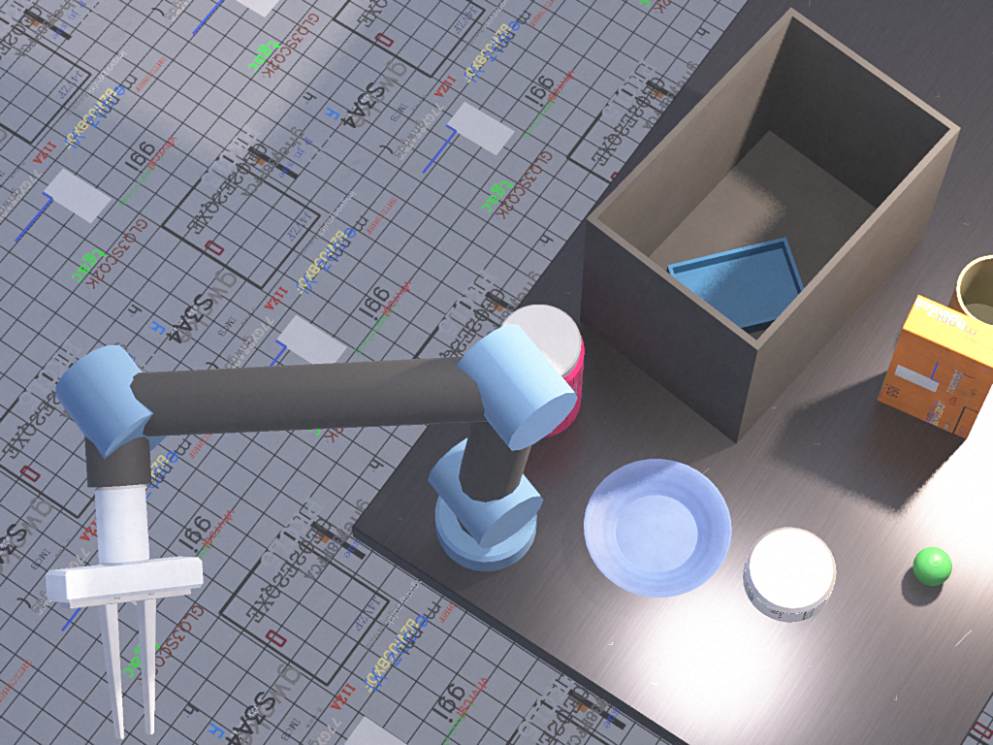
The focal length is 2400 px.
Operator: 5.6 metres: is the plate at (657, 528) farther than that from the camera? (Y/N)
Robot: N
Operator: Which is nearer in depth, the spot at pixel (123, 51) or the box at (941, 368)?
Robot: The box at (941, 368) is nearer.
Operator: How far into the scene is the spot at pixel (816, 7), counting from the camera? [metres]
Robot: That's 2.53 metres.
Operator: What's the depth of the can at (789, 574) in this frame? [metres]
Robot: The camera is 2.24 metres from the can at (789, 574).
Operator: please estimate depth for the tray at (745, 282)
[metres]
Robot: About 2.39 metres from the camera.
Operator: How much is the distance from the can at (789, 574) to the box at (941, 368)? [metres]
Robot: Just about 0.24 metres.
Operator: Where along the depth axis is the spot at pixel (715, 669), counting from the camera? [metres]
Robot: Roughly 2.24 metres from the viewpoint.
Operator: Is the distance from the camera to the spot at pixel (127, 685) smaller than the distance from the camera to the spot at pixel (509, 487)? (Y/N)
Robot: N
